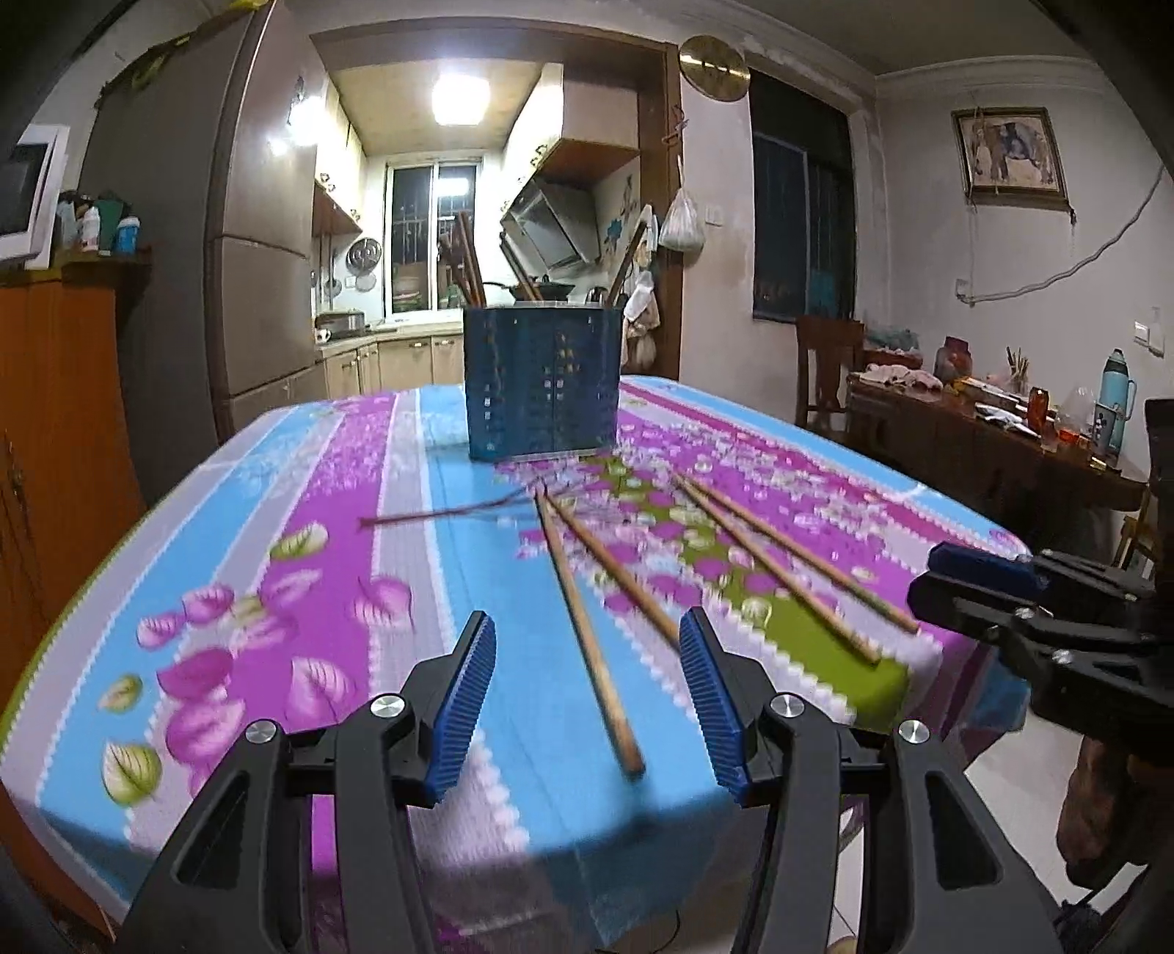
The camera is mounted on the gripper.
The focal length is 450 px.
1. how wide would u say the blue perforated holder at (540,362) is
a: 6 cm
b: 4 cm
c: 14 cm
d: 9 cm
c
2. Is the tall fridge at (230,349) nearer to the camera than the blue perforated holder at (540,362), or the other way round?
a: the blue perforated holder
b: the tall fridge
a
3. how far apart the blue perforated holder at (540,362) and the tall fridge at (230,349)
a: 35 cm
b: 7 cm
c: 16 cm
d: 78 cm
d
